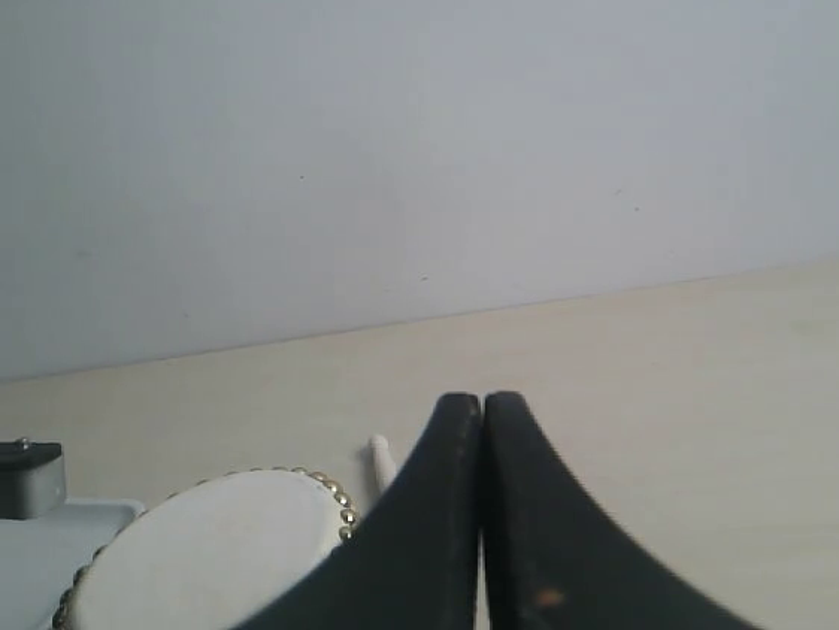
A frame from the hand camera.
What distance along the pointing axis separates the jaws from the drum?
14.3 centimetres.
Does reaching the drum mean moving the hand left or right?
Left.
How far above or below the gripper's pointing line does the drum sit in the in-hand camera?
Down by 15.1 centimetres.
